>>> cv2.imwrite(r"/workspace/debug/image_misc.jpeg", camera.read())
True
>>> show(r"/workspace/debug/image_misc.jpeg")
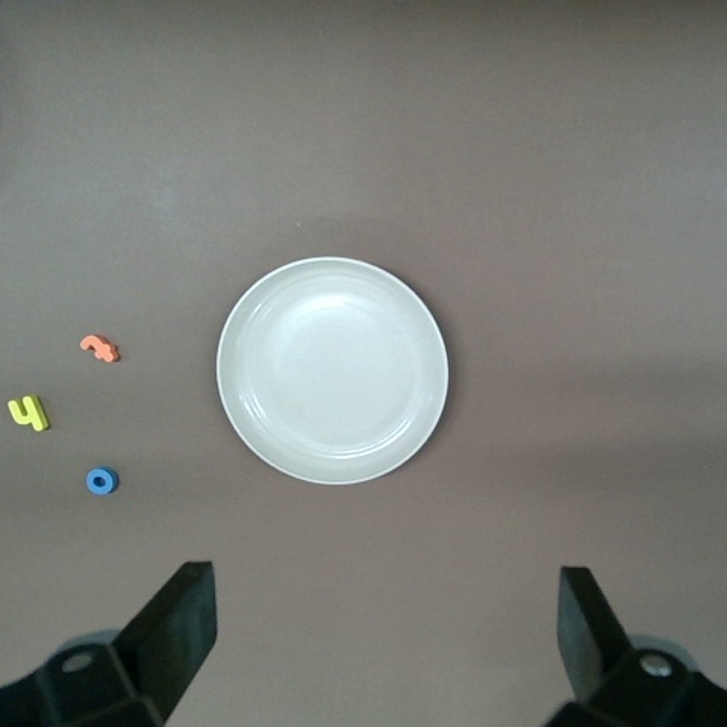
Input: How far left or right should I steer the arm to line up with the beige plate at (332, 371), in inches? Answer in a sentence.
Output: My estimate is 2.9 inches left.
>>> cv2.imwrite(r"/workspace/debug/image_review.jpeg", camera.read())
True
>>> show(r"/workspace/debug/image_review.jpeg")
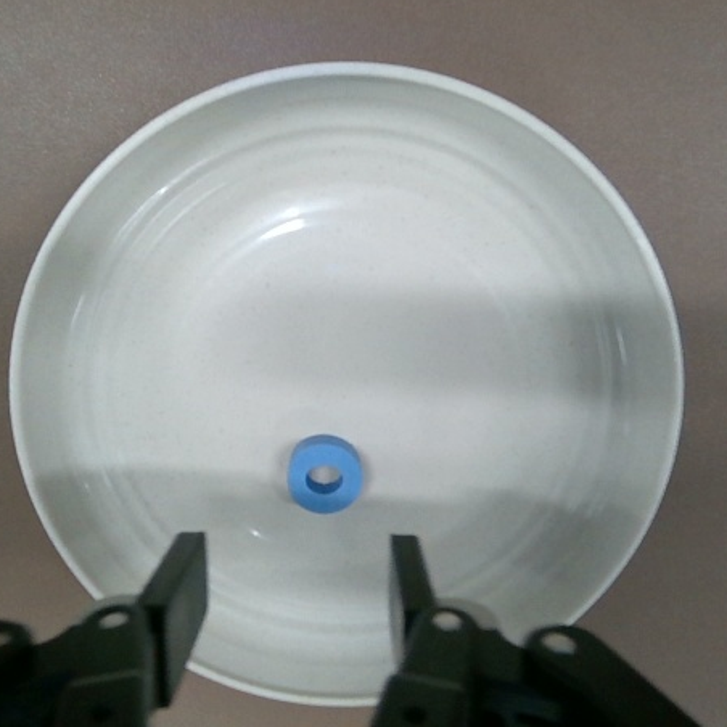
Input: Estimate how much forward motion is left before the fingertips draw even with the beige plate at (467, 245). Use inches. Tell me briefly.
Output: About 1.6 inches.
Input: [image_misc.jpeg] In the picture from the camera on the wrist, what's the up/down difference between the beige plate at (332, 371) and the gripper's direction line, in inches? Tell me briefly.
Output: Should be 0.5 inches up.
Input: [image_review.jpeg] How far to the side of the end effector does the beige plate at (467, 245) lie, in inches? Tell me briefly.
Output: About 2.0 inches right.
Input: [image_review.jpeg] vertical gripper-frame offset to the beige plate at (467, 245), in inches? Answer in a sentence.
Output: Go 3.4 inches up.
